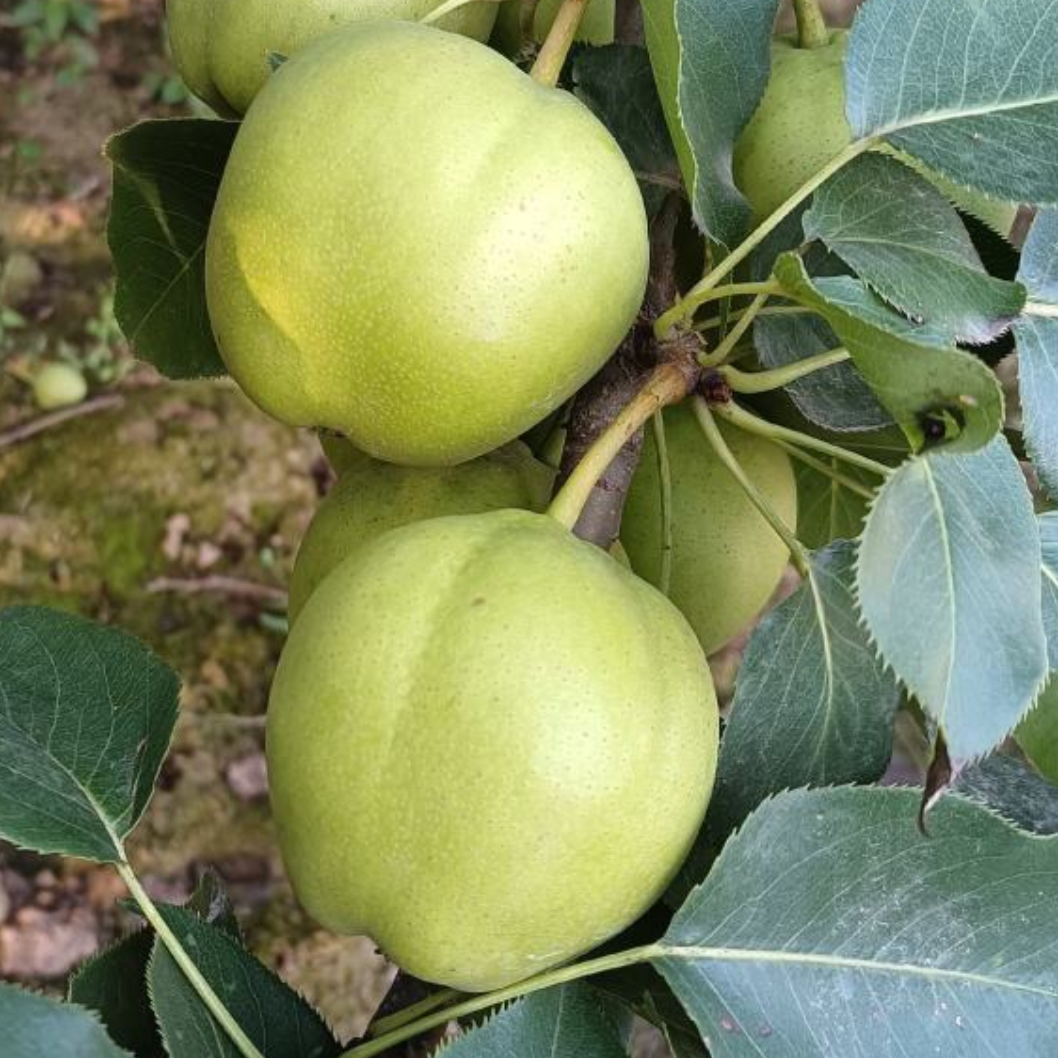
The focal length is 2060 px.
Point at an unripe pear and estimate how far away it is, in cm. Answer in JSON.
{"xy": [488, 748], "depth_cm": 30.3}
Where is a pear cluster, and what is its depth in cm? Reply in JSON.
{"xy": [433, 398], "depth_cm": 32.2}
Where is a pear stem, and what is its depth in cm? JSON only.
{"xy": [479, 1004], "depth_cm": 31.7}
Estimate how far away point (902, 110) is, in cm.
32.7
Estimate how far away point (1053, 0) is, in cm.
32.5
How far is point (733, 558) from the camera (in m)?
0.394
